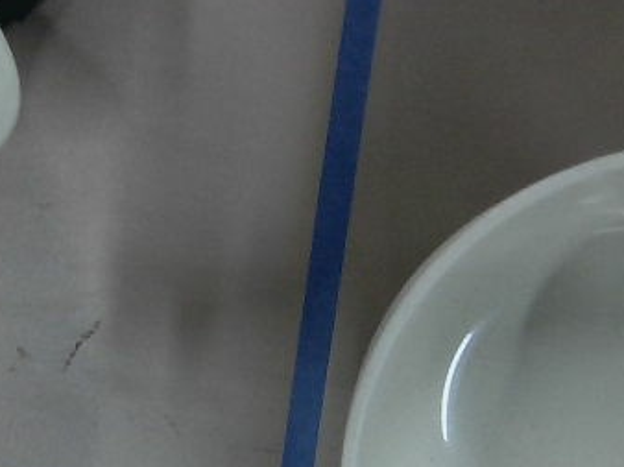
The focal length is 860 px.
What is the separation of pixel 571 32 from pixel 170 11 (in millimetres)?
108

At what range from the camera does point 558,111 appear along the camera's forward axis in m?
0.246

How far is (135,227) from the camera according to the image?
23.9 centimetres

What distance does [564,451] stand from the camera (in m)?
0.255

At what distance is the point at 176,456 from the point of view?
0.817 ft

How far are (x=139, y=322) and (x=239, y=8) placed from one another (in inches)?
3.59

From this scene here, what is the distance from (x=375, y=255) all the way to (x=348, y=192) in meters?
0.020

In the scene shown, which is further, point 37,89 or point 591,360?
point 591,360

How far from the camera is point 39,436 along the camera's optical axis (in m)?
0.244

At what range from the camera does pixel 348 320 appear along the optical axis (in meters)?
0.250

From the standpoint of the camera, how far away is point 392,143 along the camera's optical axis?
0.798 ft

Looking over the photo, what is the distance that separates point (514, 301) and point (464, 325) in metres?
0.016

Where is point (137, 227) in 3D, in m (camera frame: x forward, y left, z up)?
(0.239, 0.049, 0.002)

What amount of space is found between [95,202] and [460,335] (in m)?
0.109

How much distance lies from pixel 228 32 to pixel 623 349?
0.468 ft

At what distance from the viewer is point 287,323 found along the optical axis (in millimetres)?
248

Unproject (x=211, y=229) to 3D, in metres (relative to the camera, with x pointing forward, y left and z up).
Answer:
(0.241, 0.028, 0.001)

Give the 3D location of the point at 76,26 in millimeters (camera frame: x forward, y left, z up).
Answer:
(231, 63, 56)

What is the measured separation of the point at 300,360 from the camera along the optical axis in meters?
0.250
